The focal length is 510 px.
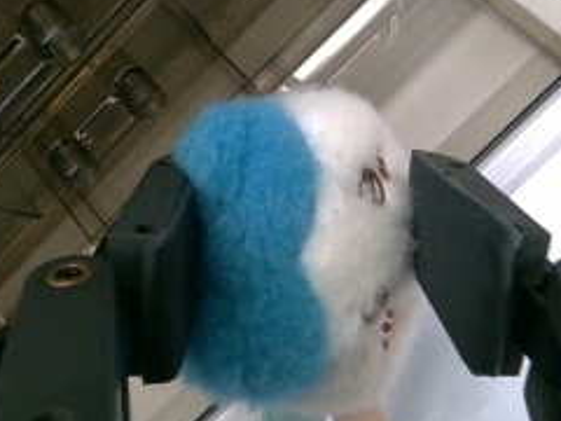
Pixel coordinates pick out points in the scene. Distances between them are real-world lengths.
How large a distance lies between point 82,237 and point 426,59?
0.427 ft

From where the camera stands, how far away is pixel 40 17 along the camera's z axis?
92 millimetres

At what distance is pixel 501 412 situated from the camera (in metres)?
0.143

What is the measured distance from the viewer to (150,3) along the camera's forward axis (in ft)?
0.374

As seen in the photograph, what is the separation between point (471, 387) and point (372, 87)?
93mm

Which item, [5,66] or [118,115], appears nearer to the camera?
[5,66]

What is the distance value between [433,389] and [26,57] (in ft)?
0.438

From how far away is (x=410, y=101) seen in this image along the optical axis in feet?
0.516

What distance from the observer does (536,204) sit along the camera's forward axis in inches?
5.75

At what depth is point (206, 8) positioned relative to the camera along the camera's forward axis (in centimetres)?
15.5

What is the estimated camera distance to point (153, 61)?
0.145 meters

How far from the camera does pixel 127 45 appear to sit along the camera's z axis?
4.70 inches

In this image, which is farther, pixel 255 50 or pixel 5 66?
pixel 255 50

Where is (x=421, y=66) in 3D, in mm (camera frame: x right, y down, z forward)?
(44, -45, 157)

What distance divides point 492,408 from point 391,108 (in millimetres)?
91

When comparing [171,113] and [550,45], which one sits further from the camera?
[171,113]

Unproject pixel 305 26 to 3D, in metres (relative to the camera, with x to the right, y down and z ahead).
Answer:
(0.008, -0.061, 0.165)
